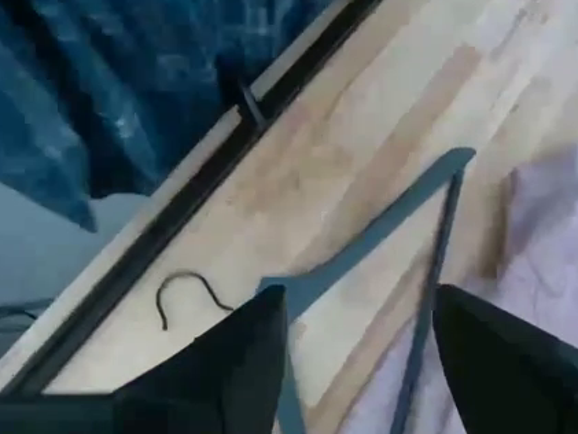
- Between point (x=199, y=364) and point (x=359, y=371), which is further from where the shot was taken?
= point (x=359, y=371)
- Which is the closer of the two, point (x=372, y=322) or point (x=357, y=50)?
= point (x=372, y=322)
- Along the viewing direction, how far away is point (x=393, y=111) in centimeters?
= 46.3
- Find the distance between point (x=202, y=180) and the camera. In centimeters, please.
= 42.4
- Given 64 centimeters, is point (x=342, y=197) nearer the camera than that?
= yes
